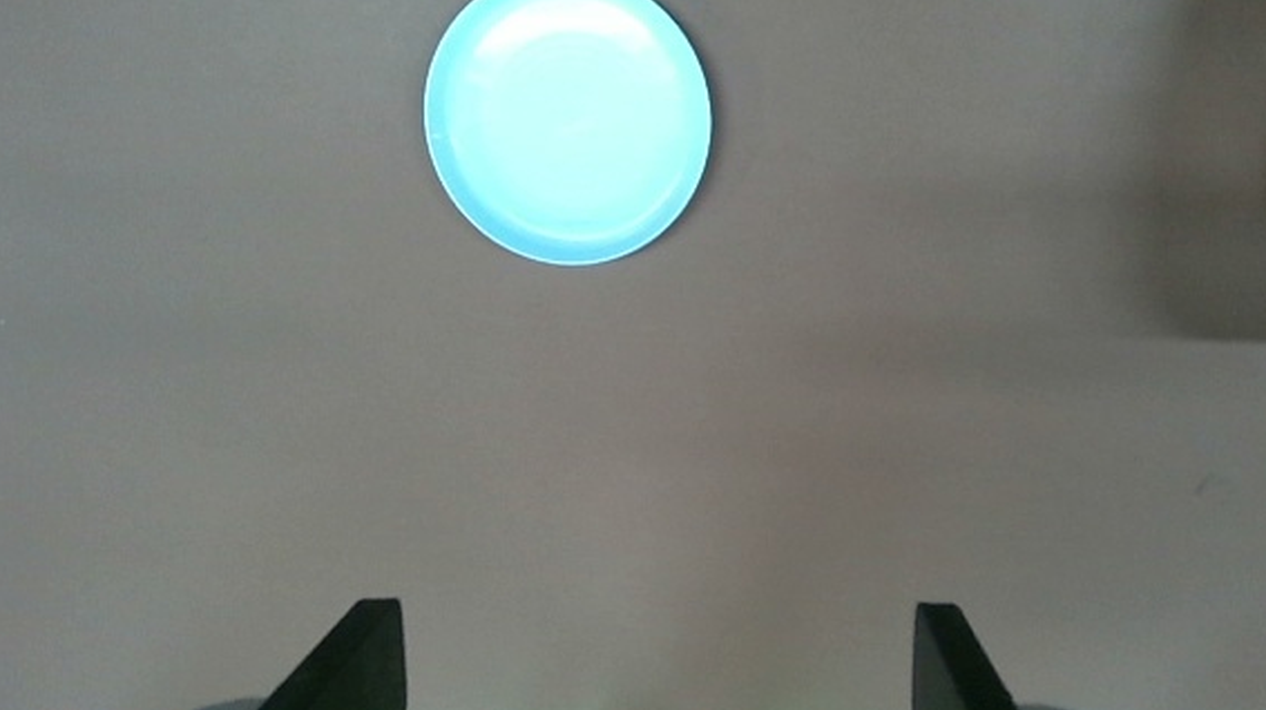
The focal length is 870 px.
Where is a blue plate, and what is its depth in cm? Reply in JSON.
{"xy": [563, 101], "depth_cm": 55.7}
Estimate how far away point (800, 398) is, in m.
0.61
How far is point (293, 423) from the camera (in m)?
0.64
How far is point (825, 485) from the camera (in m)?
0.63
